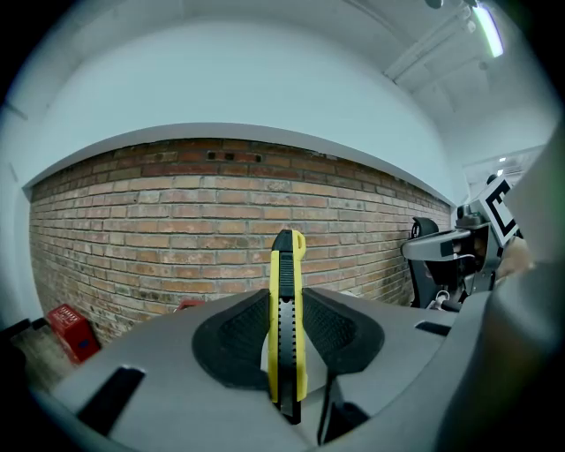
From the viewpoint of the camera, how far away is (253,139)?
0.461 m

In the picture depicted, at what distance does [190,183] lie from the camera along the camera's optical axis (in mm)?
439

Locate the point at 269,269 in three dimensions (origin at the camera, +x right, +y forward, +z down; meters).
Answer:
(-0.053, 0.510, 0.175)

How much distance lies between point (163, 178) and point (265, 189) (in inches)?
16.47

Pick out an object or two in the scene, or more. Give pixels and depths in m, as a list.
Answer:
- utility knife [287, 317]: 0.095 m

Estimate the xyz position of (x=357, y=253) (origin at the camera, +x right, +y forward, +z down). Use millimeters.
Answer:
(388, 630, 146)

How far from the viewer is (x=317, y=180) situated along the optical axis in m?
0.581

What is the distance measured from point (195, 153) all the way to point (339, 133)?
1.923 feet

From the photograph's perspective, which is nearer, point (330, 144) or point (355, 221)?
point (330, 144)

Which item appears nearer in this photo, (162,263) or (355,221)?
(162,263)

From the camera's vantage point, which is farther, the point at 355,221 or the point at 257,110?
the point at 355,221

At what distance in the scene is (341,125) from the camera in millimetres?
454

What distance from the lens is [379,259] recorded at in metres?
0.676

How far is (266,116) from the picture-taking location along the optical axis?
375 mm

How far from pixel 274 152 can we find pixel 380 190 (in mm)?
665

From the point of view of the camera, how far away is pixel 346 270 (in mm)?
607

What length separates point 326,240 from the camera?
58.2cm

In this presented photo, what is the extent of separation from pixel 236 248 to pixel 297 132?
47.7 centimetres
